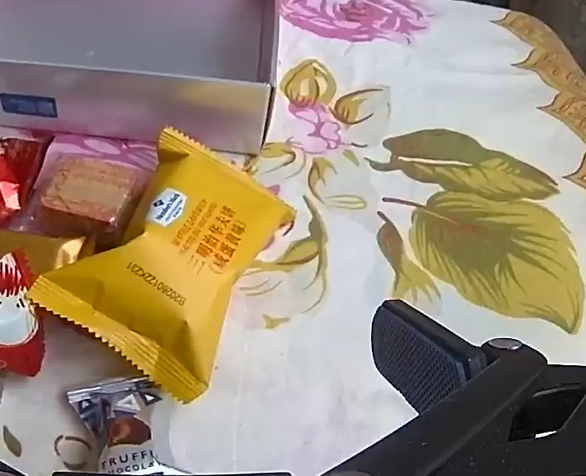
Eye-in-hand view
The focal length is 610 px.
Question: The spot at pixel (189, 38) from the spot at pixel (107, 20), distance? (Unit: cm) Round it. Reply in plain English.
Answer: A string stretched from the spot at pixel (189, 38) to the spot at pixel (107, 20) would measure 6 centimetres.

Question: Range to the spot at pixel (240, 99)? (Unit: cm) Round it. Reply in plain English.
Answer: The spot at pixel (240, 99) lies at roughly 29 centimetres from the camera.

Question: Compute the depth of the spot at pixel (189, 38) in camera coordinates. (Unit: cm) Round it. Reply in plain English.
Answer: Looking through the camera, the spot at pixel (189, 38) is about 38 centimetres away.

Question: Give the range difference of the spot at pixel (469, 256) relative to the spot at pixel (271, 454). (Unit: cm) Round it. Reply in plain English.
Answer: The difference in camera distance, the spot at pixel (469, 256) minus the spot at pixel (271, 454), is 8 centimetres.

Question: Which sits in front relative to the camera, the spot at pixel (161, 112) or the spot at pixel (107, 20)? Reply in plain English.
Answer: Of the spot at pixel (161, 112) and the spot at pixel (107, 20), the camera is closer to the spot at pixel (161, 112).

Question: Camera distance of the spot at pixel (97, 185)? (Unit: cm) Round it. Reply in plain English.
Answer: The camera sees the spot at pixel (97, 185) at a depth of 26 centimetres.

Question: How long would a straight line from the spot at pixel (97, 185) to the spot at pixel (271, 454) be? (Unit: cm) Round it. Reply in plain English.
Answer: The vector from the spot at pixel (97, 185) to the spot at pixel (271, 454) has a length of 14 centimetres.

